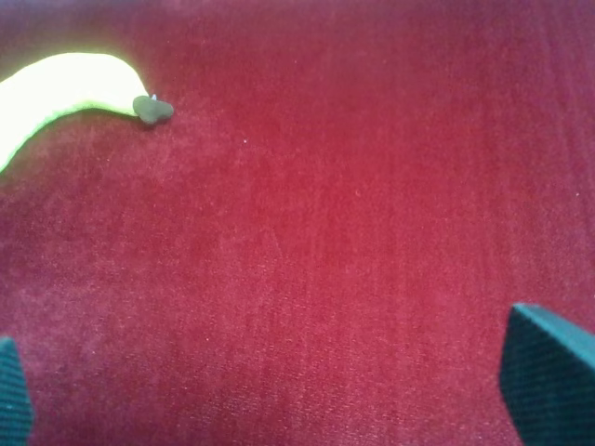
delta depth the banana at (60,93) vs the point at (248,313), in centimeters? 10.7
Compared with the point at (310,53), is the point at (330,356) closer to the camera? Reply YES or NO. YES
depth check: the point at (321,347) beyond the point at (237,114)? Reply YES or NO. NO
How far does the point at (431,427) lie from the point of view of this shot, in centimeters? 34.4
